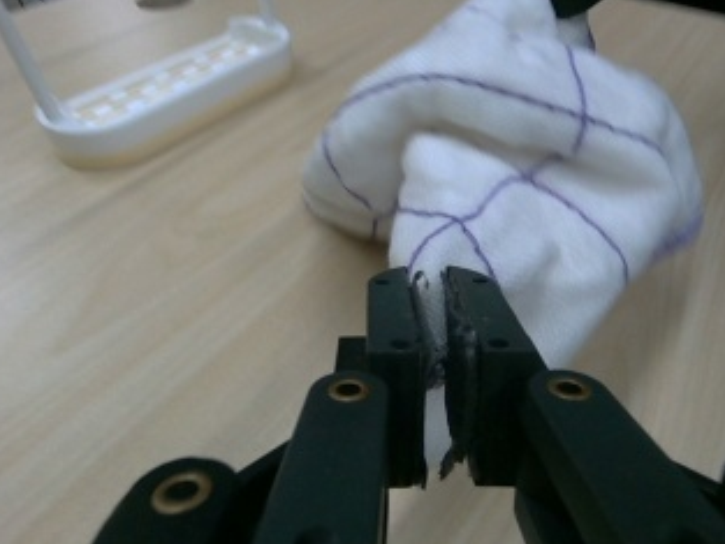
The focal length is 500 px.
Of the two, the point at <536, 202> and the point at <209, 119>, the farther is the point at <209, 119>.
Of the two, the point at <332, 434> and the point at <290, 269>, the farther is the point at <290, 269>.
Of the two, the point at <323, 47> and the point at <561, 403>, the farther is the point at <323, 47>.
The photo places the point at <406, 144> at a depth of 14.7 centimetres.
